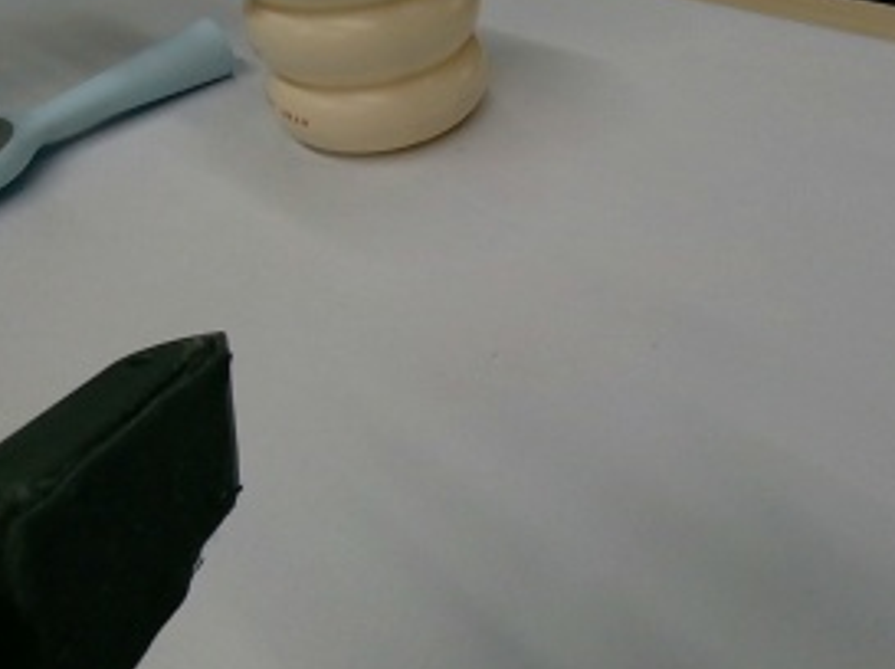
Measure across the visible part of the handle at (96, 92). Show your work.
Physical span ≈ 10.7 cm
Endpoints: (17, 124), (228, 42)
Span in the image = sqrt((228 - 17)^2 + (124 - 42)^2) = 226 px
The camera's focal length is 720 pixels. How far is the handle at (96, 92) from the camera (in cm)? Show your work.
Distance = focal length * physical span / span in the image = 720 * 10.7 / 226 = 34.1 cm
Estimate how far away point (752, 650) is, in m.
0.16
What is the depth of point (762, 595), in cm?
16.8
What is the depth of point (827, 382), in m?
0.21
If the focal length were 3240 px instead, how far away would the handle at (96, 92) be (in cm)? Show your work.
Distance = focal length * physical span / span in the image = 3240 * 10.7 / 226 = 153.4 cm
